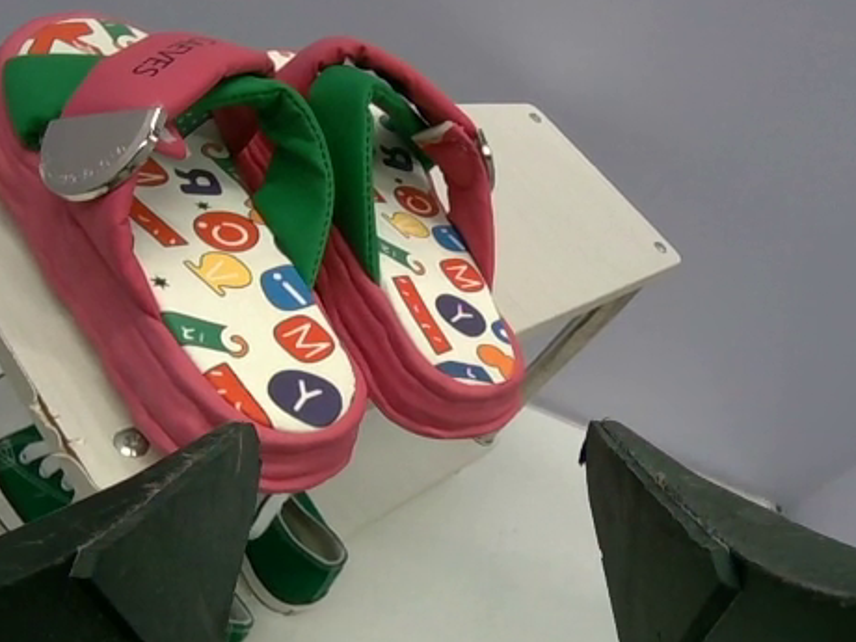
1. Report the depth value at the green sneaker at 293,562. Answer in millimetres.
Relative to the camera, the green sneaker at 293,562 sits at a depth of 499 millimetres.
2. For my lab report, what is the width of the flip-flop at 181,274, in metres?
The flip-flop at 181,274 is roughly 0.110 metres across.
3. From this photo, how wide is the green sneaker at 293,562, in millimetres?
A grasp on the green sneaker at 293,562 requires a jaw opening of about 74 millimetres.
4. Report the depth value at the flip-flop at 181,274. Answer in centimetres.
The flip-flop at 181,274 appears at a camera distance of 25.7 centimetres.
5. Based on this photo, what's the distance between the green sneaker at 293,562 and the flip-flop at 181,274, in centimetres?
Measured point to point, the green sneaker at 293,562 and the flip-flop at 181,274 are 29.6 centimetres apart.
